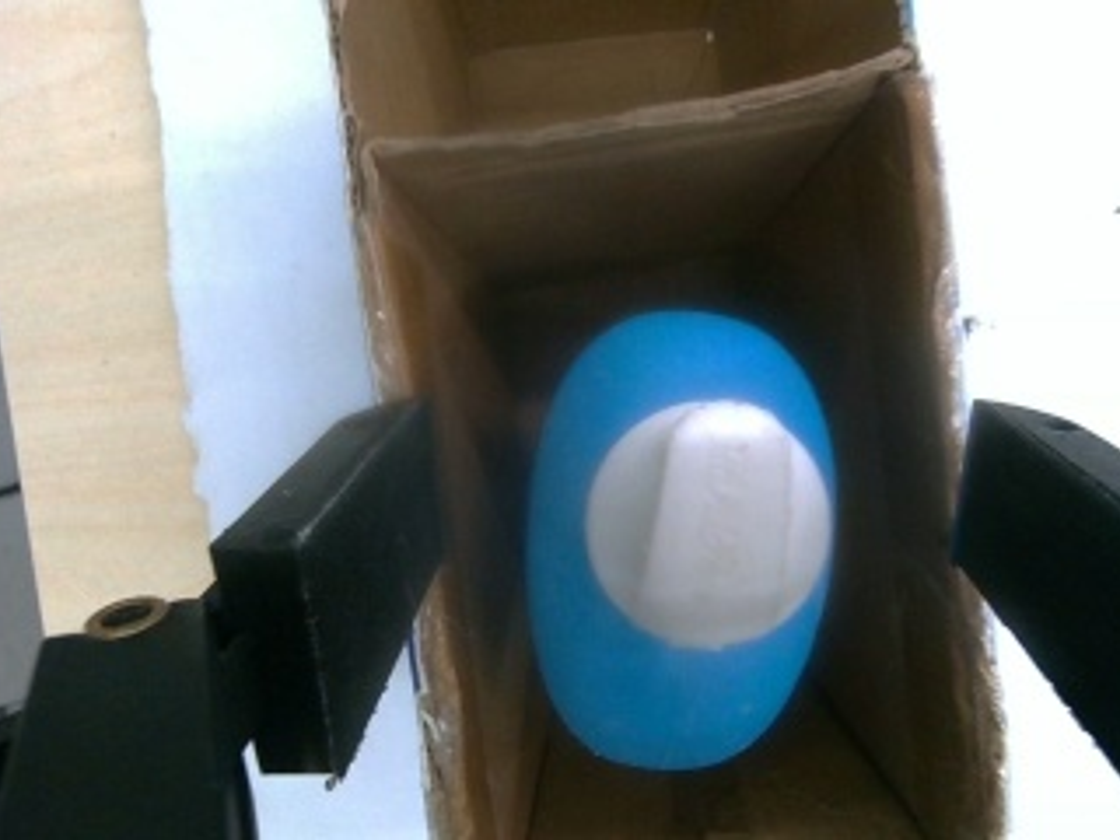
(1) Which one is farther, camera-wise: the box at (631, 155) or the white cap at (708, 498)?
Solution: The box, I'd say.
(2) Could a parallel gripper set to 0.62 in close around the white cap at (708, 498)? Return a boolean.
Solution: false
